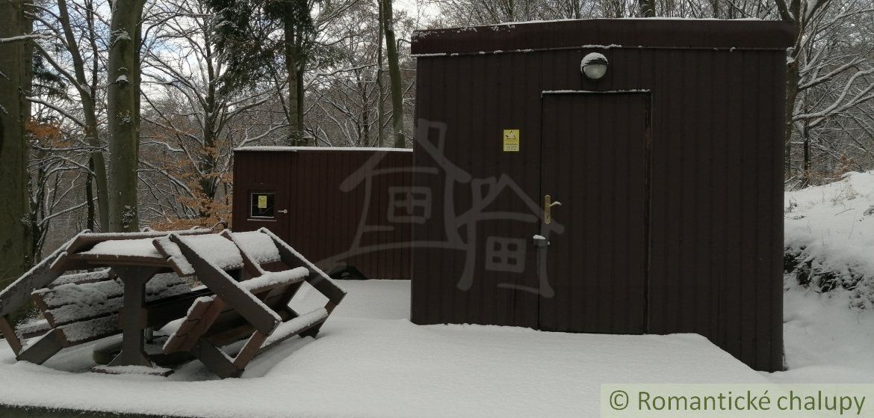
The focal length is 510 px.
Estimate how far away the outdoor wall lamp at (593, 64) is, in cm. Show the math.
Edges: (580, 65), (609, 65)
True size ≈ 26.0 cm
Size in the image = 609 − 580 = 29 px
Depth = focal length × true size / size in the image = 510 × 26.0 / 29 = 457.2 cm
